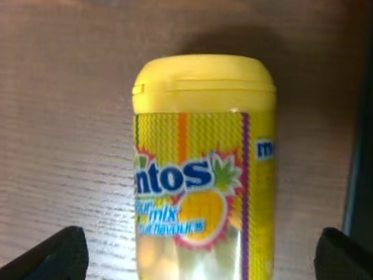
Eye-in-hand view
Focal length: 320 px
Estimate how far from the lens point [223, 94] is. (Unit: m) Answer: Point [223, 94] lies at roughly 0.106 m from the camera.
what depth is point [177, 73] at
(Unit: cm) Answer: In this image, the depth of point [177, 73] is roughly 10.8 cm.
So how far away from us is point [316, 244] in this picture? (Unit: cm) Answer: In this image, the depth of point [316, 244] is roughly 15.7 cm.
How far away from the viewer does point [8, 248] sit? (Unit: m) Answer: The depth of point [8, 248] is 0.181 m.
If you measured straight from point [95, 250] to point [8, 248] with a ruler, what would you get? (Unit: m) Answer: Point [8, 248] lies at a distance from point [95, 250] of about 0.051 m.
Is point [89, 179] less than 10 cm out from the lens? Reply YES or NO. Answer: NO
